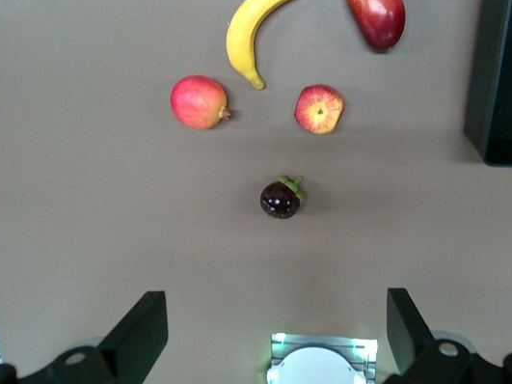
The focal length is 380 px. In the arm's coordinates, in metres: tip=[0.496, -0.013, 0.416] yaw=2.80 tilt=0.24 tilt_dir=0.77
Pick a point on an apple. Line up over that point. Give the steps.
Apple: at (319, 107)
Going straight down, the gripper lands at: (323, 123)
Offset right in the picture ≈ -0.004 m
Offset up in the picture ≈ 0.021 m
Picture right, in the arm's axes = (cos(yaw), sin(yaw)) = (cos(2.80), sin(2.80)) = (-0.942, 0.335)
Picture up, in the arm's axes = (-sin(yaw), cos(yaw)) = (-0.335, -0.942)
Move = offset right × picture right + offset up × picture up = -0.004 × (-0.942, 0.335) + 0.021 × (-0.335, -0.942) = (-0.003, -0.021) m
Goal = tip + move = (0.496, -0.013) + (-0.003, -0.021) = (0.493, -0.034) m
Length of the move = √((-0.003)² + (-0.021)²) = 0.021 m
Lined up to begin with (within 0.02 m)? 0.021 ≥ 0.02, so no
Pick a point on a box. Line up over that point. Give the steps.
Box: at (484, 67)
Going straight down, the gripper lands at: (323, 123)
Offset right in the picture ≈ 0.202 m
Offset up in the picture ≈ 0.073 m
Picture right, in the arm's axes = (cos(yaw), sin(yaw)) = (cos(2.80), sin(2.80)) = (-0.942, 0.335)
Picture up, in the arm's axes = (-sin(yaw), cos(yaw)) = (-0.335, -0.942)
Move = offset right × picture right + offset up × picture up = 0.202 × (-0.942, 0.335) + 0.073 × (-0.335, -0.942) = (-0.215, -0.001) m
Goal = tip + move = (0.496, -0.013) + (-0.215, -0.001) = (0.281, -0.014) m
Length of the move = √((-0.215)² + (-0.001)²) = 0.215 m
Lined up to begin with (within 0.02 m)? 0.215 ≥ 0.02, so no
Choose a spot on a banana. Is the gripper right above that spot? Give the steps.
Banana: at (264, 13)
Going straight down, the gripper lands at: (323, 123)
Offset right in the picture ≈ -0.079 m
Offset up in the picture ≈ 0.143 m
Picture right, in the arm's axes = (cos(yaw), sin(yaw)) = (cos(2.80), sin(2.80)) = (-0.942, 0.335)
Picture up, in the arm's axes = (-sin(yaw), cos(yaw)) = (-0.335, -0.942)
Move = offset right × picture right + offset up × picture up = -0.079 × (-0.942, 0.335) + 0.143 × (-0.335, -0.942) = (0.027, -0.161) m
Goal = tip + move = (0.496, -0.013) + (0.027, -0.161) = (0.523, -0.174) m
Length of the move = √(0.027² + (-0.161)²) = 0.163 m
Lined up (within 0.02 m)? 0.163 ≥ 0.02, so no
